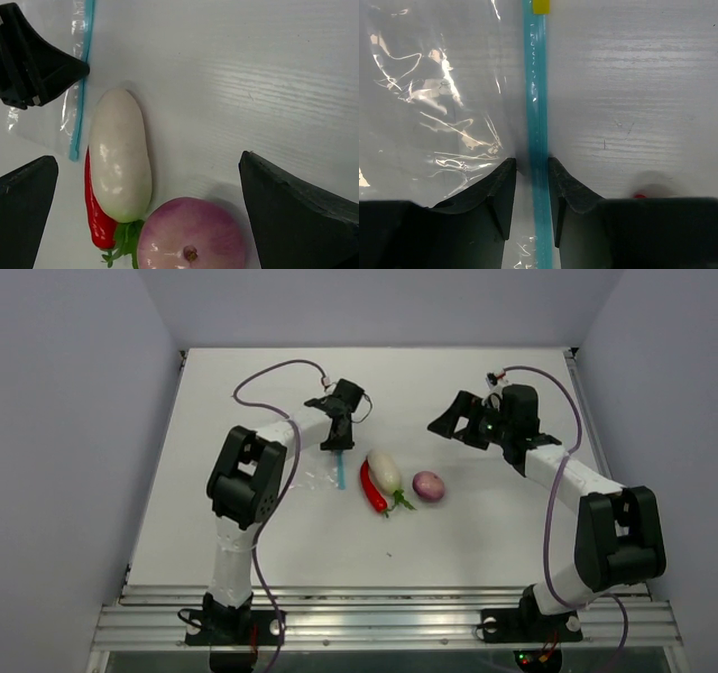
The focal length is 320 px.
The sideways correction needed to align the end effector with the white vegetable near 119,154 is 0.029 m left.
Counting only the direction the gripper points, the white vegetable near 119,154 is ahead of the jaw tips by 0.077 m.
